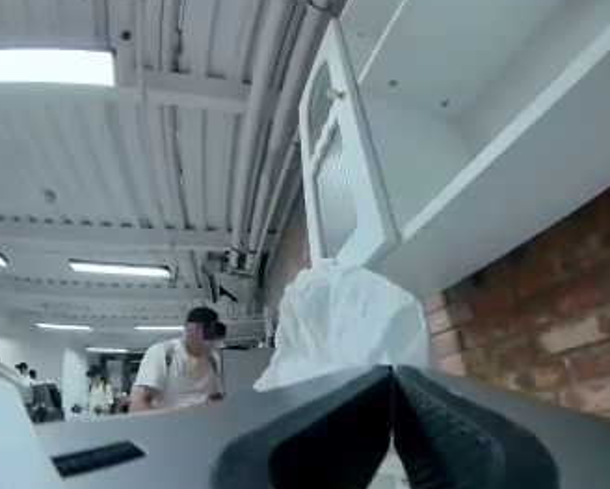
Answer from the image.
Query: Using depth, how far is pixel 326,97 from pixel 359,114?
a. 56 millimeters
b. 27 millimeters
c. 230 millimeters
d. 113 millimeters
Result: c
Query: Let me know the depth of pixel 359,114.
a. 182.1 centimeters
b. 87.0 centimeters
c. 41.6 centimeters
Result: c
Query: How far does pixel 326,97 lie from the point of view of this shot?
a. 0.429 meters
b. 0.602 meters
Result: b
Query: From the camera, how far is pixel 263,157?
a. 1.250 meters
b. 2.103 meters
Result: b
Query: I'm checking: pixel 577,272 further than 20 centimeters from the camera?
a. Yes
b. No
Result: a
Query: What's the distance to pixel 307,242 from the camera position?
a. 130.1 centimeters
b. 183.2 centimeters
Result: b
